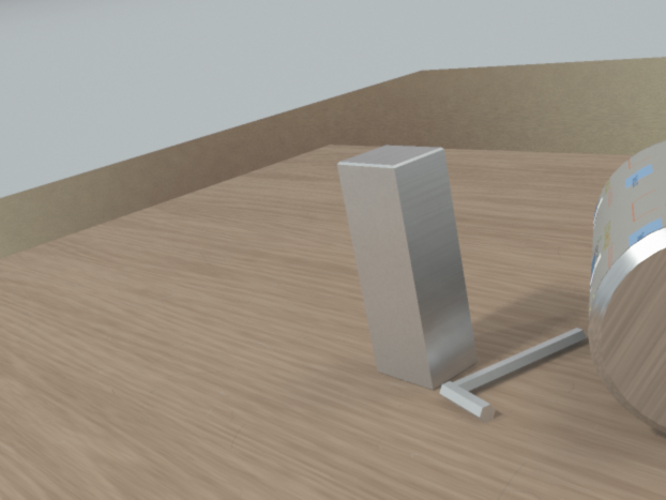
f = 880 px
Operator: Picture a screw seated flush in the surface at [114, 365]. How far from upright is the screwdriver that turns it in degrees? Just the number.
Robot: 0
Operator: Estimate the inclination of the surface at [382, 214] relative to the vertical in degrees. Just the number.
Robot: 0
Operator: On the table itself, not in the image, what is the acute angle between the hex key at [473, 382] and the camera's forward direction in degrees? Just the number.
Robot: 67
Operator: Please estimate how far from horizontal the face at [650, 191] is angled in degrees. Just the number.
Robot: 21
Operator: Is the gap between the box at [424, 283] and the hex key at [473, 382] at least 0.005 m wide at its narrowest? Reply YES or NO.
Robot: YES
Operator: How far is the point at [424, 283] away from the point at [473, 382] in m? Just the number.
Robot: 0.042
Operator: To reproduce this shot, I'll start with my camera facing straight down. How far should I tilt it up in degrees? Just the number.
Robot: 73
